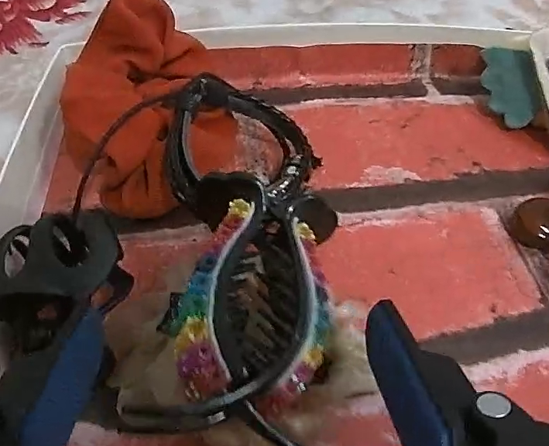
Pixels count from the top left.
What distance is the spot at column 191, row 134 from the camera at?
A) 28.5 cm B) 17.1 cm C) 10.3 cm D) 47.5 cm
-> B
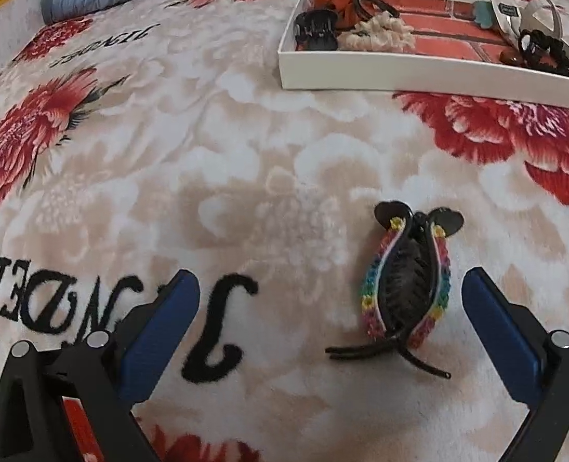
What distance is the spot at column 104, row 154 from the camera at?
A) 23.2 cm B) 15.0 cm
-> A
